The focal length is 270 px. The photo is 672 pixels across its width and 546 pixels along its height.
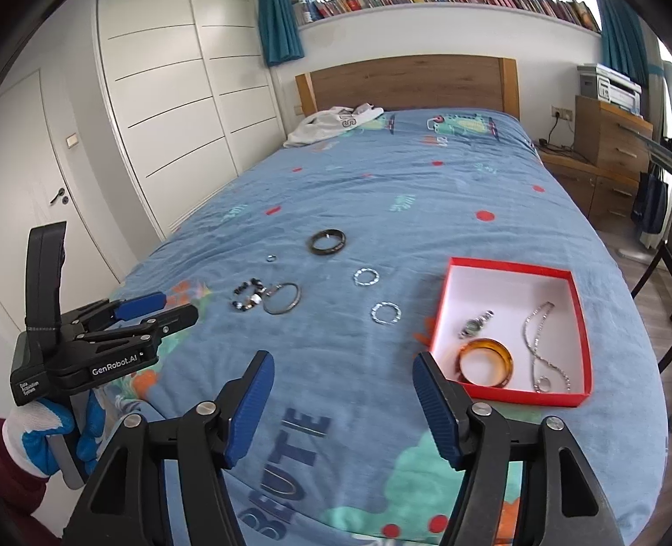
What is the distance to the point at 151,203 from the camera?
1.101m

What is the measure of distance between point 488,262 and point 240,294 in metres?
0.432

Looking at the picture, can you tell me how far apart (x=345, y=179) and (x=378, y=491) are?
79.3 centimetres

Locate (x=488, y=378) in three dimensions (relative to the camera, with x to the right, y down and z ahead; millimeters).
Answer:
(179, 122, 259)

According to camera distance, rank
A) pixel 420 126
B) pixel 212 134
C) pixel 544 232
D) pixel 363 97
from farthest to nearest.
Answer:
pixel 363 97 → pixel 212 134 → pixel 420 126 → pixel 544 232

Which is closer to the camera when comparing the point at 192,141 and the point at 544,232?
the point at 544,232

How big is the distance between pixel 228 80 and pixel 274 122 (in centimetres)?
60.3

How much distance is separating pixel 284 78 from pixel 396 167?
166.0cm

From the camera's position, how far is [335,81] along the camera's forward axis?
159.3 centimetres

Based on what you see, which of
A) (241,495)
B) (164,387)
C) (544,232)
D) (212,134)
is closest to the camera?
(241,495)

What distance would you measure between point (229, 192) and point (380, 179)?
2.133 ft

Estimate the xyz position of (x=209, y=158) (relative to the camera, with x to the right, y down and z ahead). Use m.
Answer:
(-0.777, -0.714, 1.412)

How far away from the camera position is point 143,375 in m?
0.376

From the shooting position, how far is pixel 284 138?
209.6cm

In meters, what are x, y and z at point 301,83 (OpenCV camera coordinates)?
(-0.273, -1.463, 1.668)

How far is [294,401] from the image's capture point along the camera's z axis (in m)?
0.300

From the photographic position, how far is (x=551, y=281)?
0.312 m

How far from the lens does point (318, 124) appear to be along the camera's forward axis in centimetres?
147.9

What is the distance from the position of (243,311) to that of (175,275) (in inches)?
12.13

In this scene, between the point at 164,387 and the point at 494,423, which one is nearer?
the point at 494,423

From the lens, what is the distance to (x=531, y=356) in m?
0.259

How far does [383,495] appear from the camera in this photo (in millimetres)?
194

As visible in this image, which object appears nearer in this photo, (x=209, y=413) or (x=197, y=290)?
(x=209, y=413)
